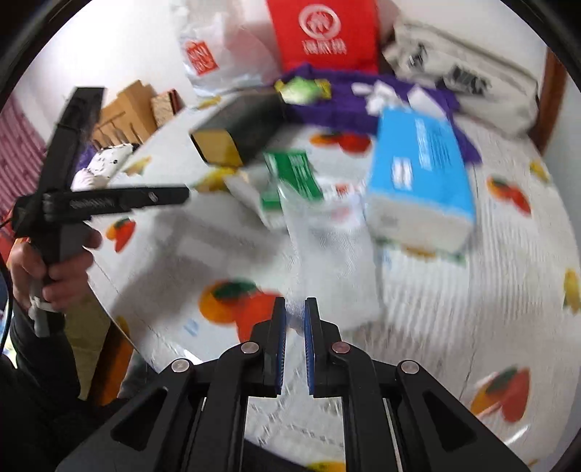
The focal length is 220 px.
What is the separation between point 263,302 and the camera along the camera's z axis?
17.4 centimetres

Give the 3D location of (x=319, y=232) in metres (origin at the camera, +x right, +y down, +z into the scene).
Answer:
(0.020, -0.012, 0.184)

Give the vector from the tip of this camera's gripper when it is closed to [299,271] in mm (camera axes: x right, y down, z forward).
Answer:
(3, -17, 49)

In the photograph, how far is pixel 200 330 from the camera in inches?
6.63

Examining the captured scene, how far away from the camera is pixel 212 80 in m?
0.418

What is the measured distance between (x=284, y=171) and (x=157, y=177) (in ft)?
0.768

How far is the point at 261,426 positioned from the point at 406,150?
24.4 cm

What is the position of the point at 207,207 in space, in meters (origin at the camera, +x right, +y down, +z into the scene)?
(-0.101, -0.046, 0.242)

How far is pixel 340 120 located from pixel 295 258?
0.207 metres

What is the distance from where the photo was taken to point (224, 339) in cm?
16.2

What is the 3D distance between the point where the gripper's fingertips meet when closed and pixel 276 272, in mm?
61

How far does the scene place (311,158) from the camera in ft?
0.846

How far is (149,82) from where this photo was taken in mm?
631

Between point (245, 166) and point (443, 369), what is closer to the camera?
point (443, 369)

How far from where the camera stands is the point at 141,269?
0.214 metres

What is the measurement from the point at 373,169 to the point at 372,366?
0.138 m

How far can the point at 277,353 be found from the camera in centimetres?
7.6

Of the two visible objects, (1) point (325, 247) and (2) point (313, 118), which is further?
(2) point (313, 118)

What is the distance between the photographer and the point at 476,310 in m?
0.135

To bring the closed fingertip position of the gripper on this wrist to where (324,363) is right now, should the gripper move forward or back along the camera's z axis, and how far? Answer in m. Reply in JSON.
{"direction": "back", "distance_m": 0.057}

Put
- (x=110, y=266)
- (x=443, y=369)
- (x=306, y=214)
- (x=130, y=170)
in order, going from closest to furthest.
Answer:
(x=443, y=369) < (x=306, y=214) < (x=110, y=266) < (x=130, y=170)

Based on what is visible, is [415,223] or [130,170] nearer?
[415,223]

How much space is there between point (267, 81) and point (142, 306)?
54.0 centimetres

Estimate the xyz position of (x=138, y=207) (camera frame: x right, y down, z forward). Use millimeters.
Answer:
(-115, -29, 133)

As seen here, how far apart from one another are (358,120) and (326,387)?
0.295 m

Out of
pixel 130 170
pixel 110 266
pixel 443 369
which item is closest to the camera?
pixel 443 369

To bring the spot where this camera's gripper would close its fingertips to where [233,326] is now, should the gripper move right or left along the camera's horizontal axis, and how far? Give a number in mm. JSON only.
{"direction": "left", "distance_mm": 51}
